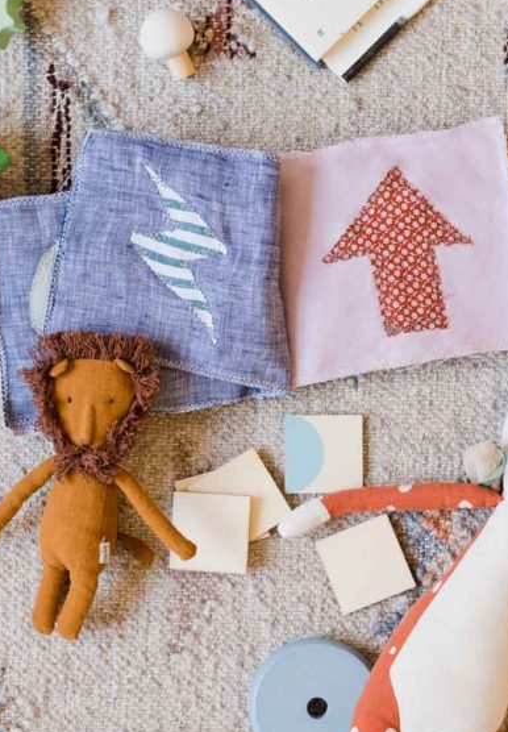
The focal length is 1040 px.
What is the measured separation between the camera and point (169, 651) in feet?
2.76

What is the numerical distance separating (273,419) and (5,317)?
231 millimetres

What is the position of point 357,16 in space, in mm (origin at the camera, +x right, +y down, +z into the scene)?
(85, -287, 863)

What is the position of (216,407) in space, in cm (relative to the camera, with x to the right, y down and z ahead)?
(-3, 3, 85)

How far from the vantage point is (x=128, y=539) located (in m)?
0.83

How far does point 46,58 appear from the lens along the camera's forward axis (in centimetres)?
86

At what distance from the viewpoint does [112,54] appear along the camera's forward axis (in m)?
0.86

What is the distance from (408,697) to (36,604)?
29 cm

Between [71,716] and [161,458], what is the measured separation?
0.22 m

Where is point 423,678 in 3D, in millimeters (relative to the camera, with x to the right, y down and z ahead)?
(125, 232, 772)

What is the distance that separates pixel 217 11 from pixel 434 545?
0.48 metres

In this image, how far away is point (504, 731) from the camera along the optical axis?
843 millimetres

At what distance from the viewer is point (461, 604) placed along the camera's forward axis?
2.55 feet

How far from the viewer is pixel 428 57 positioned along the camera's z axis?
0.88 metres

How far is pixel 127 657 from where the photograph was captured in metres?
0.84

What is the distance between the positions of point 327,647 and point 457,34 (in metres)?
0.51

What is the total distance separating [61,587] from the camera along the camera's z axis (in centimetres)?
82

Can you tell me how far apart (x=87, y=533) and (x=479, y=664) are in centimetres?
31
